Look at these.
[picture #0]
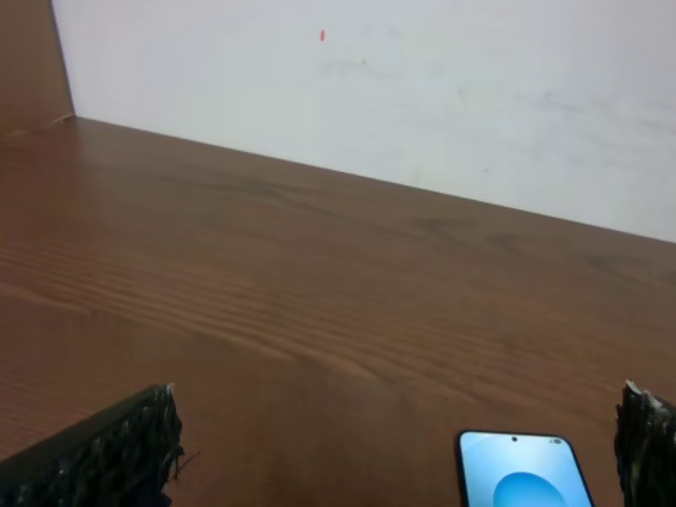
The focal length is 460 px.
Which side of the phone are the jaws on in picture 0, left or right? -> left
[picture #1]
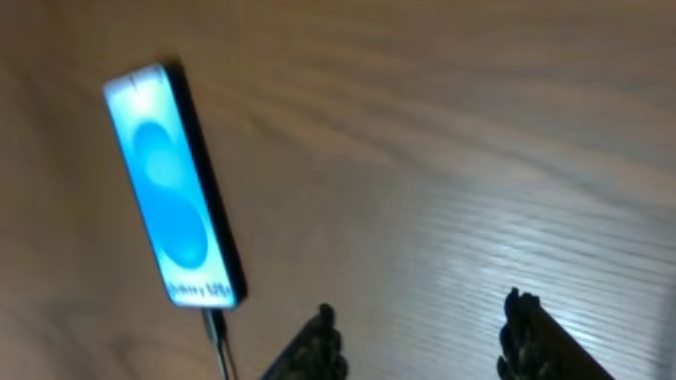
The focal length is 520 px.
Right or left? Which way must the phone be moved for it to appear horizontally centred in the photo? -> right
